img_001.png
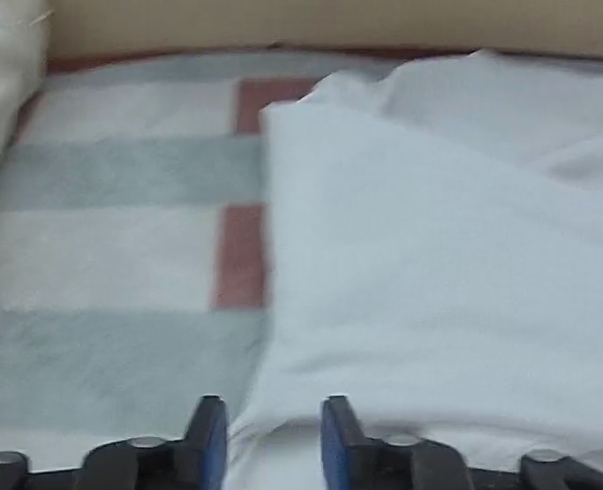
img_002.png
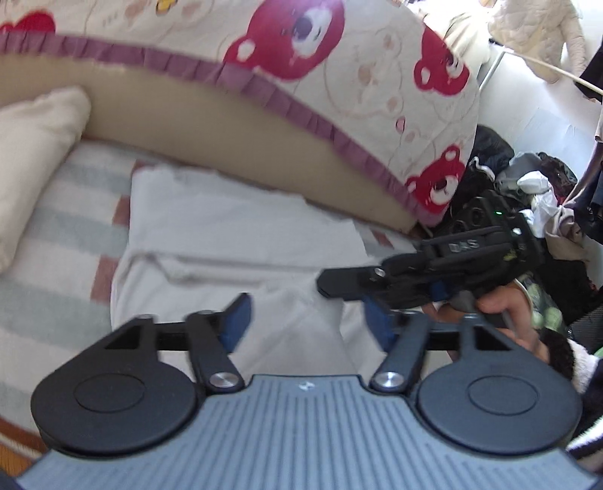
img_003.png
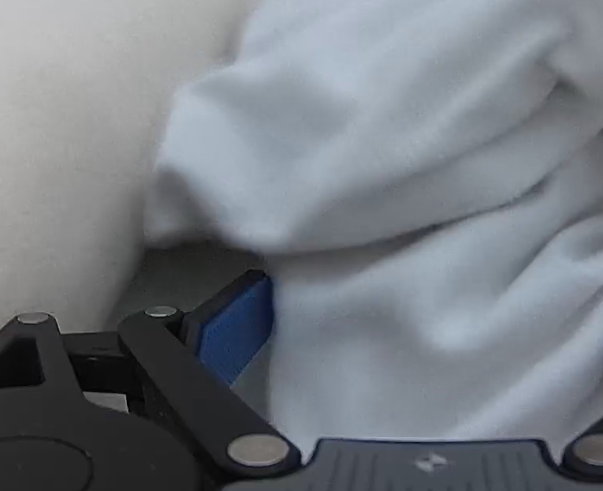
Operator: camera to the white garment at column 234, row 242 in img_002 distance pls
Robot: It's roughly 16.5 inches from the lens.
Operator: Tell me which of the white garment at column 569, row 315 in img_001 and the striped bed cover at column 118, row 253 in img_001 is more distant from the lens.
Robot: The striped bed cover is further.
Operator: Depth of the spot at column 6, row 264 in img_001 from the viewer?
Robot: Maybe 12.2 inches.
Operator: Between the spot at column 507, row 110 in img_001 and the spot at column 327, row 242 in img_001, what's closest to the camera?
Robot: The spot at column 327, row 242 in img_001 is closest.
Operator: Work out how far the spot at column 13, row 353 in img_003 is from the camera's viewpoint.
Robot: Its depth is about 3.8 inches.
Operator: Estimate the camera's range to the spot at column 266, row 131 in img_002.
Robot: The camera is 22.1 inches from the spot at column 266, row 131 in img_002.
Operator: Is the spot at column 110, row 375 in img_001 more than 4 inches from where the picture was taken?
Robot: yes
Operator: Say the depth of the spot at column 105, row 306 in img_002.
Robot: Maybe 9.5 inches.
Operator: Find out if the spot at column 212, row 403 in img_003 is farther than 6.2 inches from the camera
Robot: no
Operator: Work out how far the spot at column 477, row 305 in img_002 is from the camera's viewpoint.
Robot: Roughly 7.2 inches.
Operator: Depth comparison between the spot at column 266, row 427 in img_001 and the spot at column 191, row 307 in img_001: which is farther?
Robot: The spot at column 191, row 307 in img_001, by depth.
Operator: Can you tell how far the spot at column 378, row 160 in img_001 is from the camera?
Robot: Approximately 13.0 inches.
